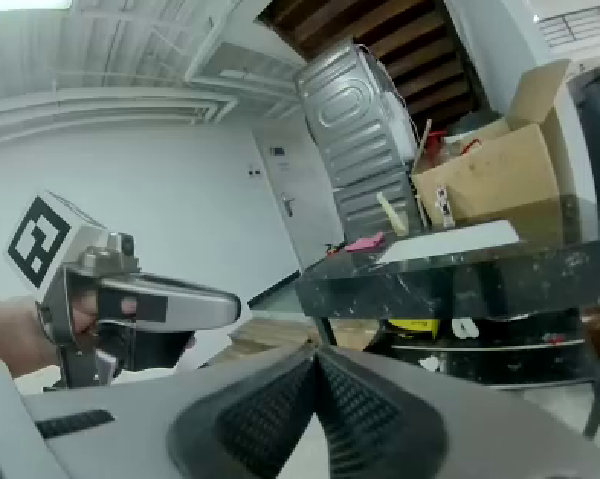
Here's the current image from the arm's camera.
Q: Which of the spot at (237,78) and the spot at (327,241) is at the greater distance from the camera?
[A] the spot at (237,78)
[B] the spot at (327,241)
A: B
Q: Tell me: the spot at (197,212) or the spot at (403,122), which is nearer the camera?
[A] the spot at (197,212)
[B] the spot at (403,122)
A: B
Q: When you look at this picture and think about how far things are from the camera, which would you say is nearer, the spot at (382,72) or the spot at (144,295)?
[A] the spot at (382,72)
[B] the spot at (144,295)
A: B
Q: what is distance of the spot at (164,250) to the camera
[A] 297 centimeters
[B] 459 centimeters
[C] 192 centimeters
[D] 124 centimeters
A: C
